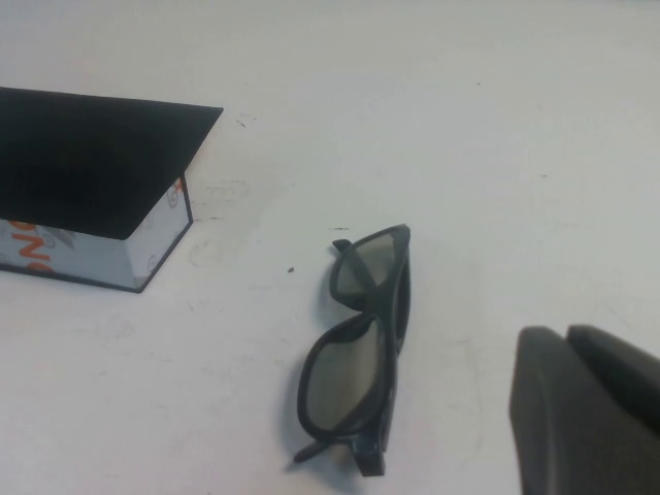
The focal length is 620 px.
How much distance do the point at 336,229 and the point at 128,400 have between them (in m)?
0.158

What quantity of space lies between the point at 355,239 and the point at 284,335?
0.086 metres

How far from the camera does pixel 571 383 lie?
88mm

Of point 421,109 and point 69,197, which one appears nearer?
point 69,197

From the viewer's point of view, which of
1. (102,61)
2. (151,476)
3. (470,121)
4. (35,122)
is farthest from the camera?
(102,61)

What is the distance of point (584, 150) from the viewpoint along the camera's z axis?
1.445ft

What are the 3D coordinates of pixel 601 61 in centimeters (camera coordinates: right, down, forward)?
(25.0, -17.2, 55.7)

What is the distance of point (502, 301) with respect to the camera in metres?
0.325

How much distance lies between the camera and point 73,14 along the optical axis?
686 millimetres

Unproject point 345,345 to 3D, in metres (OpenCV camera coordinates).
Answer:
(0.011, 0.042, 0.286)

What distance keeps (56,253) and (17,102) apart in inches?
5.67

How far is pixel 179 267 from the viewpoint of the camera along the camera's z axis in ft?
1.160

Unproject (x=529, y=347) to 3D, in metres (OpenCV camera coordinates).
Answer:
(0.037, 0.016, 0.111)

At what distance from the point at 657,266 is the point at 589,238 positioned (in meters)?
0.038

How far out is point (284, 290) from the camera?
1.103ft

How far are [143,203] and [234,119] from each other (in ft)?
0.579

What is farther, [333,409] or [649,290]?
[649,290]

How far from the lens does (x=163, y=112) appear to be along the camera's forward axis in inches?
15.70

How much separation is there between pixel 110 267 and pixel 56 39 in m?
0.405

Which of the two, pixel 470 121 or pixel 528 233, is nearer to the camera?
pixel 528 233

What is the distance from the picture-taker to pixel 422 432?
26.5cm

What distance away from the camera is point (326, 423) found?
0.831ft

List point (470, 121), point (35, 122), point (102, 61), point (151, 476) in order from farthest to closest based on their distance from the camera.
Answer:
1. point (102, 61)
2. point (470, 121)
3. point (35, 122)
4. point (151, 476)
